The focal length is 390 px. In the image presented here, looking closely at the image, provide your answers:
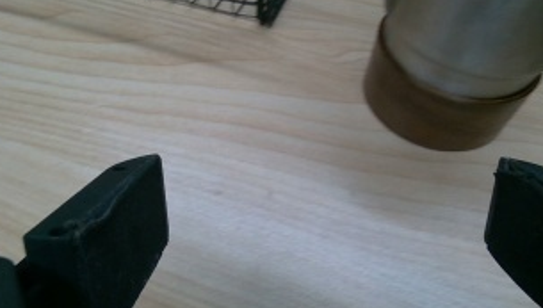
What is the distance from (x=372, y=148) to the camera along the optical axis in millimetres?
166

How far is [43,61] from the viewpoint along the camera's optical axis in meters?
0.193

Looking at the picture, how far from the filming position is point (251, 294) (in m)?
0.129

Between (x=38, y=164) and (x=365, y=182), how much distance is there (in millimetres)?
131

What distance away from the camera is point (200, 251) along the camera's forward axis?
0.138 metres

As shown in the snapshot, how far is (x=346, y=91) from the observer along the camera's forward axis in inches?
7.31

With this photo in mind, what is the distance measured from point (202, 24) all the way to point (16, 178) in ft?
0.381

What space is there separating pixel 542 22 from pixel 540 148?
0.079m

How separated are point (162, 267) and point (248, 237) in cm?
3.1

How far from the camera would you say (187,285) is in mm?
131

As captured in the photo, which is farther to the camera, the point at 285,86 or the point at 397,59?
the point at 285,86

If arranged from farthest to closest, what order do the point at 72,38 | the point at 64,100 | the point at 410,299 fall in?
the point at 72,38 → the point at 64,100 → the point at 410,299

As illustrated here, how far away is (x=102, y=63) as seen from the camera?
0.194m

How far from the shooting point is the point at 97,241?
64mm

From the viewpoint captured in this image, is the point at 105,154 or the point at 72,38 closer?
the point at 105,154

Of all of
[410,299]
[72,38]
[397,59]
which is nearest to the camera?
[410,299]

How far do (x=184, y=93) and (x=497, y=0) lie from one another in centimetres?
13.0

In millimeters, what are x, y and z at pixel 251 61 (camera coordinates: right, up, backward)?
(-10, 47, -197)

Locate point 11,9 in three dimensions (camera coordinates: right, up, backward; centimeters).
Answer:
(-14.0, 7.8, -21.7)

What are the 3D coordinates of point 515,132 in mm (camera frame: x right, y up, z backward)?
(114, 10, -173)

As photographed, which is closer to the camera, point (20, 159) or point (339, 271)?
point (339, 271)

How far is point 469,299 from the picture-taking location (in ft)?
0.421

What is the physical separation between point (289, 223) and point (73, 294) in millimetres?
92
